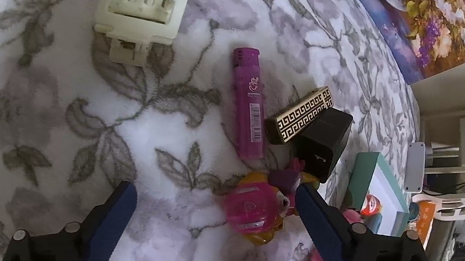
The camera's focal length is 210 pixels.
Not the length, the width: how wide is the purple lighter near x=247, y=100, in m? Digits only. 0.020
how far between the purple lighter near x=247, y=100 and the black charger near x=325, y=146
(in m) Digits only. 0.064
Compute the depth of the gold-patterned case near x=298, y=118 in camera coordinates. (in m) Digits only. 0.156
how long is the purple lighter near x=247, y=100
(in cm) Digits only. 8.1
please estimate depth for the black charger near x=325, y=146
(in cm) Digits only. 13.4
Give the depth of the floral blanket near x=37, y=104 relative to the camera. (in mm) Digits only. 94
